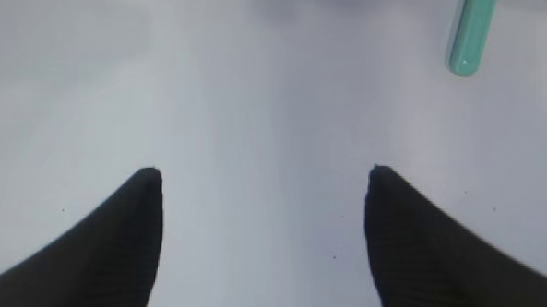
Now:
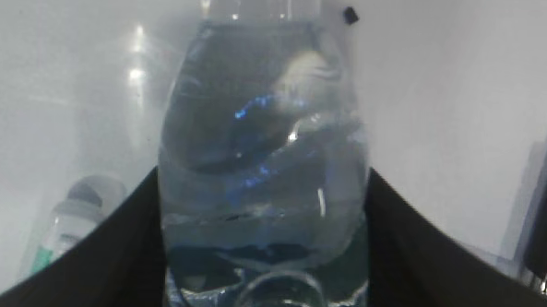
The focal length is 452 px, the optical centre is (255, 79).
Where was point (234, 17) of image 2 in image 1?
out of view
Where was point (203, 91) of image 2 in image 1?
out of view
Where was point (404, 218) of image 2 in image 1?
on the gripper
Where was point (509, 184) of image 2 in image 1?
out of view
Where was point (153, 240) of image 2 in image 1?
on the gripper
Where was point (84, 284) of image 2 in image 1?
on the gripper
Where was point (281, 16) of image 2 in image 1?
out of view
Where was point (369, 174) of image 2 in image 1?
on the gripper
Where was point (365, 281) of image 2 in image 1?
on the gripper
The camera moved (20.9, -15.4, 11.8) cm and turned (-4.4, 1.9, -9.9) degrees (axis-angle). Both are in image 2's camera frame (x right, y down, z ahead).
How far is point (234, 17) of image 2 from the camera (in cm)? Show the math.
In image 1: out of view, so can't triangulate
Depth by eye ≈ 13.4 cm
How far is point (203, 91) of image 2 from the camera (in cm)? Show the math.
In image 1: out of view, so can't triangulate
Depth by eye ≈ 13.2 cm
